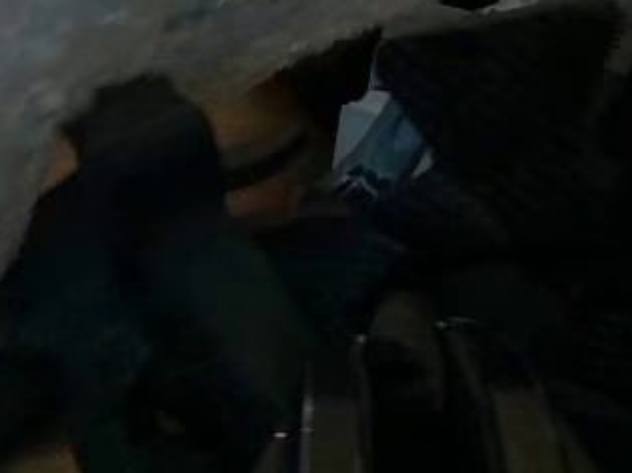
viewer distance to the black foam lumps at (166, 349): 0.12 m.
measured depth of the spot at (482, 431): 0.08 m.
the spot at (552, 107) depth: 0.11 m.
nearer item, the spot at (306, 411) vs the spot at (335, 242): The spot at (306, 411).
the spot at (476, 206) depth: 0.12 m.
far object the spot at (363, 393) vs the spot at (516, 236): The spot at (516, 236).
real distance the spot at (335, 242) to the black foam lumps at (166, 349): 0.03 m.
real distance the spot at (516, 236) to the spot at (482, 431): 0.05 m.
